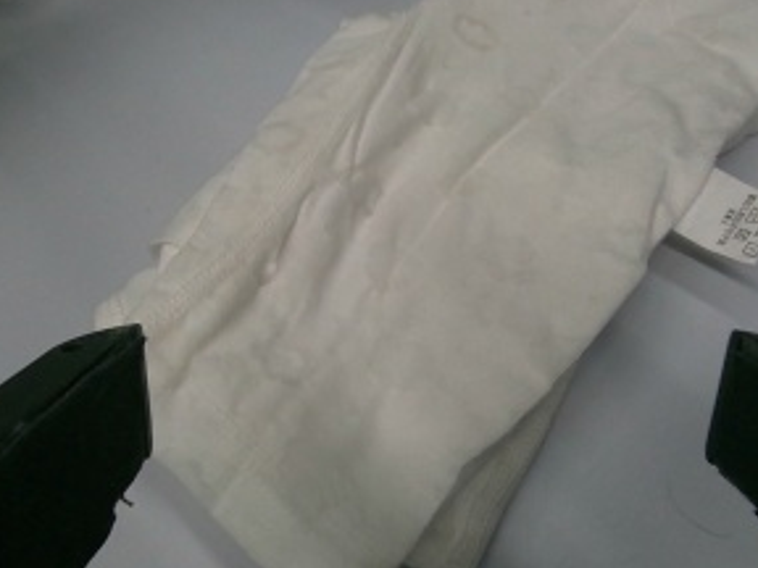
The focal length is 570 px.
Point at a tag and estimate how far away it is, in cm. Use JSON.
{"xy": [743, 219], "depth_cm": 15.4}
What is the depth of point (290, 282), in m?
0.171
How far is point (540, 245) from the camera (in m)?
0.160
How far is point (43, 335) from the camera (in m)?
0.201
